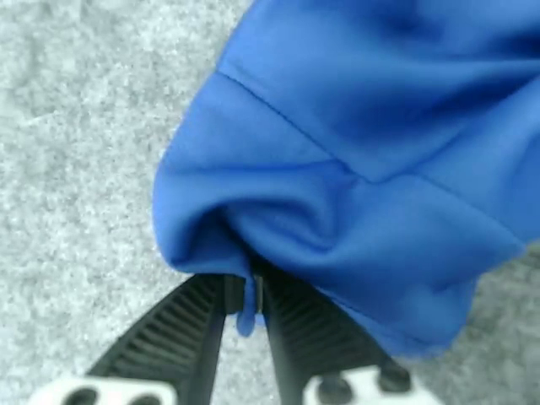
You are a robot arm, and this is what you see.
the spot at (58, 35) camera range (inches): 4.4
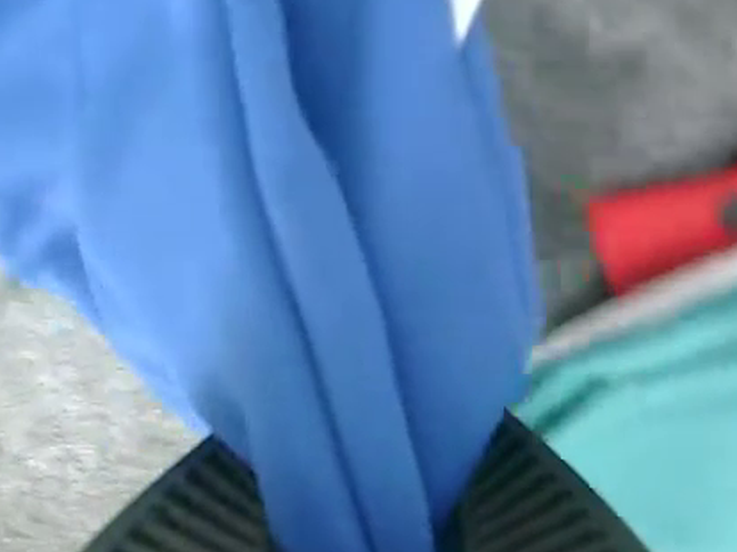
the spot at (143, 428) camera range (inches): 9.9
